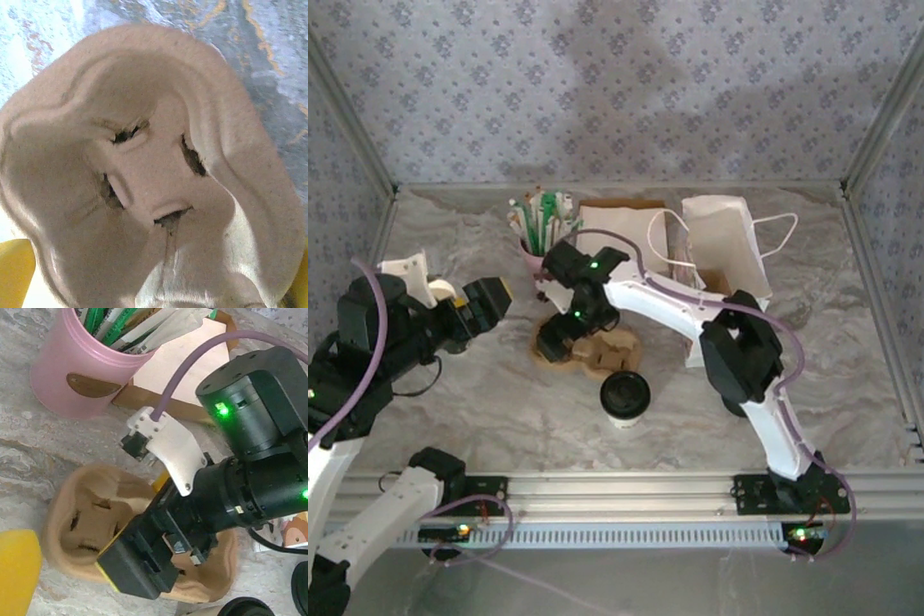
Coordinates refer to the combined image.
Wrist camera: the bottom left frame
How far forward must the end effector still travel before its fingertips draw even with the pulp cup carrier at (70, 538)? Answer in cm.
Around 18.6 centimeters to go.
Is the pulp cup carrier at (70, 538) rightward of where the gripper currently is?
Nope.
